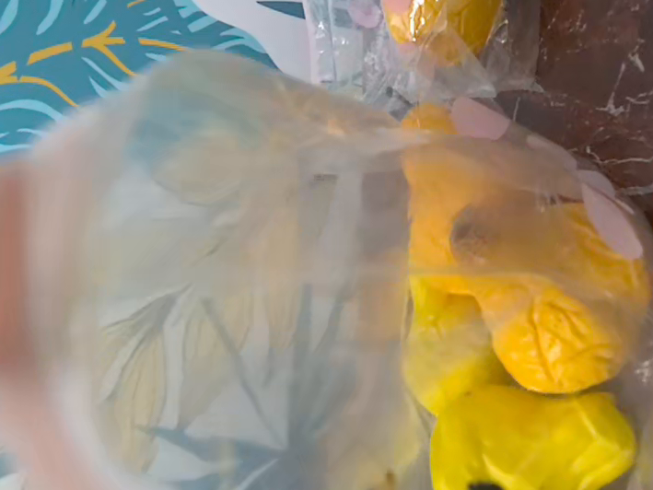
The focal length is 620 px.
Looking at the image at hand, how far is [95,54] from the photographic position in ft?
2.031

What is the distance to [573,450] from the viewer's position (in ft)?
0.700

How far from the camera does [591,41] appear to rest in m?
0.251

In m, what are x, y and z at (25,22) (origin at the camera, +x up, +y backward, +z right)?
(0.193, -0.601, -0.268)

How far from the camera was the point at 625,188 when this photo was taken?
0.787 ft

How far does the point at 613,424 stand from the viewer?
21.1cm

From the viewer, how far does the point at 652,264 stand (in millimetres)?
214

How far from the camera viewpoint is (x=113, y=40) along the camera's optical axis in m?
0.620

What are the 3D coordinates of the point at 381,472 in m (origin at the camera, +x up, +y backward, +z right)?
(-0.103, -0.321, 0.030)

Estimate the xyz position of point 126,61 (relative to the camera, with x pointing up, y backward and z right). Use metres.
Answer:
(0.169, -0.627, -0.188)

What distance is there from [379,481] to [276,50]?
45.7 cm

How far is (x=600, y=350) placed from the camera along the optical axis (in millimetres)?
212

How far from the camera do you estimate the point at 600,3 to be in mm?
244
